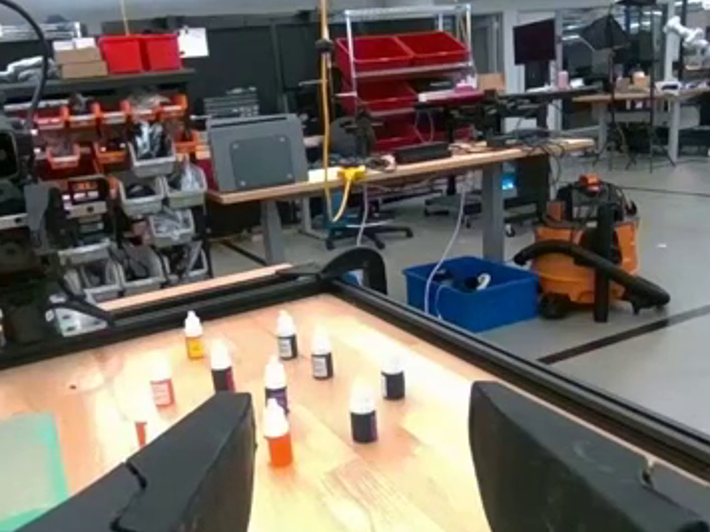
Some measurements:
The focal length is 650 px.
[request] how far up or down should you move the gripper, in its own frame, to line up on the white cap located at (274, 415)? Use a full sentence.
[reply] The up/down move of the end effector in its own frame that lines it up with the white cap located at (274, 415) is 18.3 cm down.
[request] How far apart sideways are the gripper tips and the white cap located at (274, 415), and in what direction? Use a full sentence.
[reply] Seen from the wrist camera, the white cap located at (274, 415) is offset from the fingertips by 3.1 cm left.
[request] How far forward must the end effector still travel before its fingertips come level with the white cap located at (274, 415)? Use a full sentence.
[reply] For the fingertips to be even with the white cap located at (274, 415), the arm must advance 30.0 cm.
